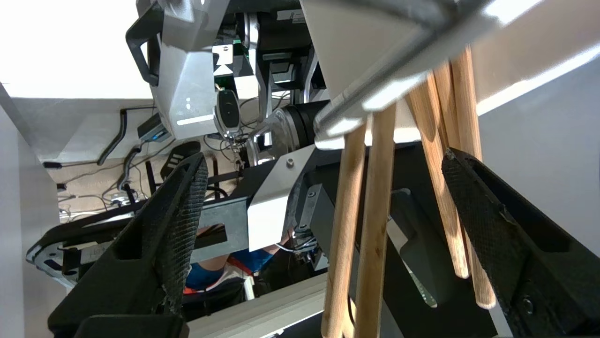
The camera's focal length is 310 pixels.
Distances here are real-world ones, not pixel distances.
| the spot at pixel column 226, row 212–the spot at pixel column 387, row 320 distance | 21 centimeters |
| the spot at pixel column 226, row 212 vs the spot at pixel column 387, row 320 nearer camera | the spot at pixel column 387, row 320 |
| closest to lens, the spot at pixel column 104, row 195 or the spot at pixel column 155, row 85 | the spot at pixel column 155, row 85 |
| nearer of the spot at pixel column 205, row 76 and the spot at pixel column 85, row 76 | the spot at pixel column 205, row 76 |
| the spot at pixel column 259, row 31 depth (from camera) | 56 centimeters |
